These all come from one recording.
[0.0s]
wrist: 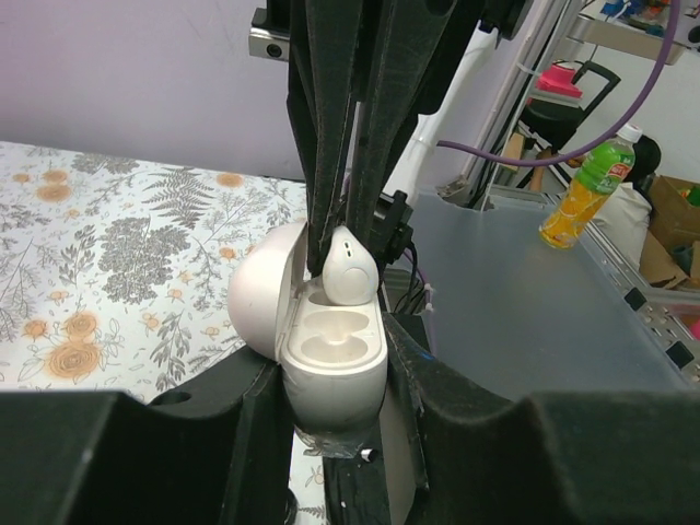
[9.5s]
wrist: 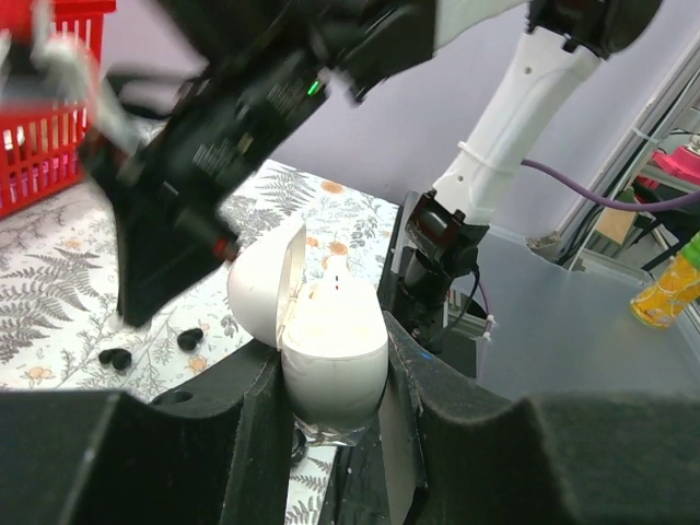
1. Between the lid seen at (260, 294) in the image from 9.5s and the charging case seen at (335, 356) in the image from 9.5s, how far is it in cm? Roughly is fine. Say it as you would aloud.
Two centimetres
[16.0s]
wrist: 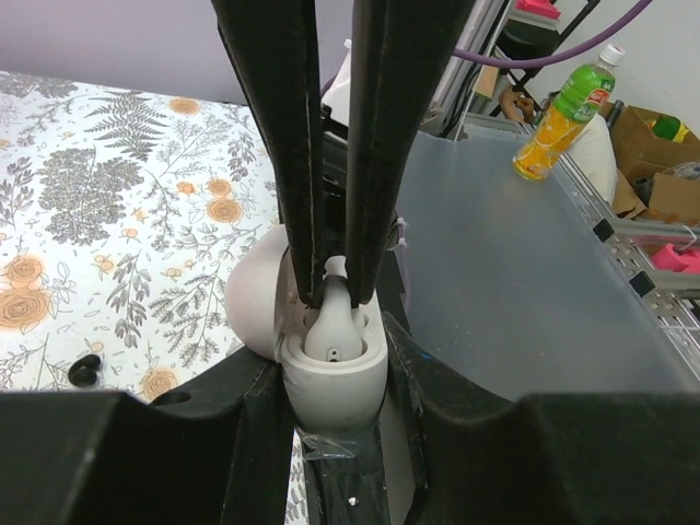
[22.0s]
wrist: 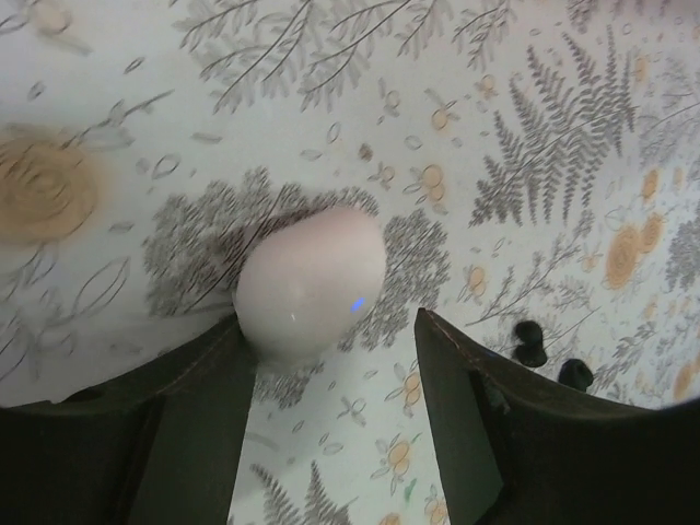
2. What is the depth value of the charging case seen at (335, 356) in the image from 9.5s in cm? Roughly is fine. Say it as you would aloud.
Nine centimetres
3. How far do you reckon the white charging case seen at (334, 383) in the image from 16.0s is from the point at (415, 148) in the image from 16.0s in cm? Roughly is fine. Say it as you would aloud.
Sixty-seven centimetres
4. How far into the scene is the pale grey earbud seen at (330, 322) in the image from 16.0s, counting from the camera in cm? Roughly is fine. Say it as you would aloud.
Nine centimetres
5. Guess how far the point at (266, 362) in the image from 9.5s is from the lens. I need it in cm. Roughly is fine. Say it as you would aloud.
Nine centimetres
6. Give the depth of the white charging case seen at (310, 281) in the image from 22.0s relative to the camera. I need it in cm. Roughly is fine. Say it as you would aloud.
Thirteen centimetres
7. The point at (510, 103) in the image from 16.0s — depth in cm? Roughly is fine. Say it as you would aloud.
One hundred seventy-three centimetres
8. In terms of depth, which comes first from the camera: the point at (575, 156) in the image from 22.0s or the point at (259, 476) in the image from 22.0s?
The point at (259, 476) in the image from 22.0s
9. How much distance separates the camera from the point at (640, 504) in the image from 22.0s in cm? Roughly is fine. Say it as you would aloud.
Five centimetres
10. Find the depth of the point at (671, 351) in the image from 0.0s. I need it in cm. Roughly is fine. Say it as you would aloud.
Sixty-one centimetres
